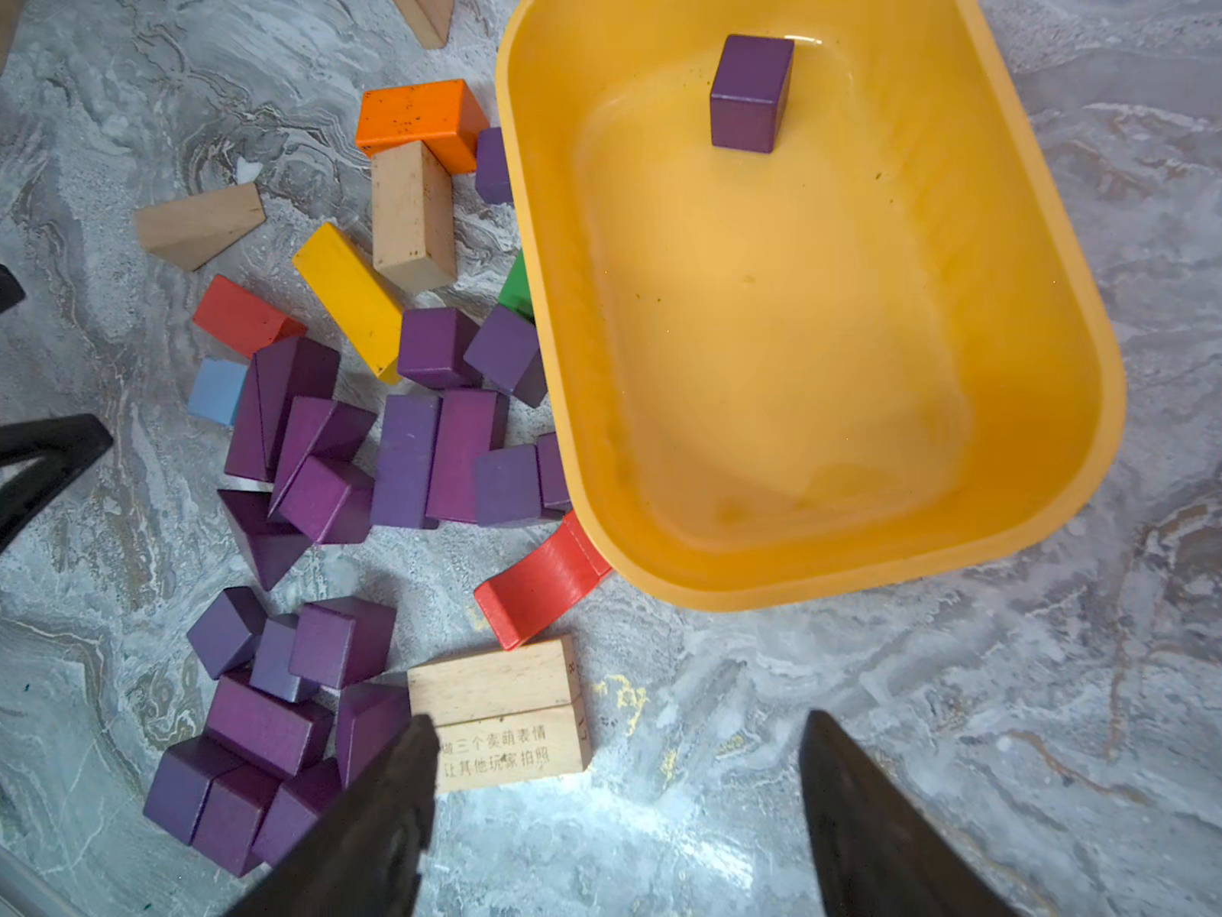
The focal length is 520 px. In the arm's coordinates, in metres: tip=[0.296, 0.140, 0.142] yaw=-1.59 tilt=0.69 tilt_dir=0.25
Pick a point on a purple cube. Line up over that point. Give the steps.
Purple cube: at (749, 90)
Spot straight below the gripper: (676, 639)
Offset right in the picture ≈ 0.037 m
Offset up in the picture ≈ 0.212 m
Picture right, in the arm's axes = (cos(yaw), sin(yaw)) = (cos(-1.59), sin(-1.59)) = (-0.019, -1.000)
Picture up, in the arm's axes = (-sin(yaw), cos(yaw)) = (1.000, -0.019)
Move = offset right · picture right + offset up · picture up = 0.037 · (-0.019, -1.000) + 0.212 · (1.000, -0.019) = (0.211, -0.041) m
New position = tip + move = (0.296, 0.140) + (0.211, -0.041) = (0.507, 0.099) m
Distance to move = √(0.211² + (-0.041)²) = 0.215 m
Lined up to begin with (within 0.02 m)? 0.215 ≥ 0.02, so no
